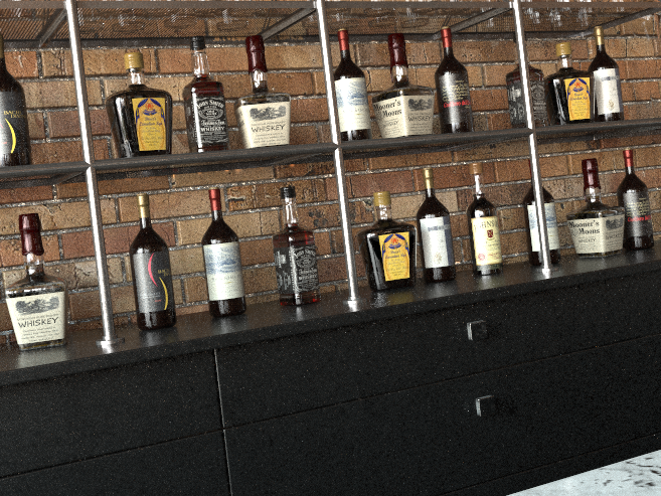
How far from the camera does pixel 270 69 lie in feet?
7.69

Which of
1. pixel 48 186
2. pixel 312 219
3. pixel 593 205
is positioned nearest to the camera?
pixel 48 186

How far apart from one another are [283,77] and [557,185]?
3.17 ft

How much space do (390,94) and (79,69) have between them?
805 mm

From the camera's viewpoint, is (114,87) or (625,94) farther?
(625,94)

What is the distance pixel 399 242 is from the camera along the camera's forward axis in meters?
2.22

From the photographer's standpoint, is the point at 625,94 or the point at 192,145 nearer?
the point at 192,145

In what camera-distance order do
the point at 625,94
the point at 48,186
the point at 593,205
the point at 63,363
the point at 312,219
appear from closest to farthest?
1. the point at 63,363
2. the point at 48,186
3. the point at 312,219
4. the point at 593,205
5. the point at 625,94

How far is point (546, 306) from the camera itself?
6.97 feet

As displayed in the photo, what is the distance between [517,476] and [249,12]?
1229 millimetres

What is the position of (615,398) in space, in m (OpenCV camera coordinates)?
(0.69, 0.37, 2.22)

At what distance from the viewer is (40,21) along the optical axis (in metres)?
2.06

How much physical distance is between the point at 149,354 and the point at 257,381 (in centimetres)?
24

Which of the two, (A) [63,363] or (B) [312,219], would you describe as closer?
(A) [63,363]

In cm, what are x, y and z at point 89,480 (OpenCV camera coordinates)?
(-44, 42, 162)

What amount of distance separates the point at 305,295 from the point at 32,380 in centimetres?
73

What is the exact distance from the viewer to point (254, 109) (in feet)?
6.65

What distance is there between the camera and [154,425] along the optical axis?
1675 mm

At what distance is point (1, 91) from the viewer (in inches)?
70.5

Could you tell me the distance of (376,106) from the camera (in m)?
2.27

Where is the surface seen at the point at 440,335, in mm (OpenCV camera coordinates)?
(240, 192, 1982)

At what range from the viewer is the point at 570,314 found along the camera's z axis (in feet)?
7.08

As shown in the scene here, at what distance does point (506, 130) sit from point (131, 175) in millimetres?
934
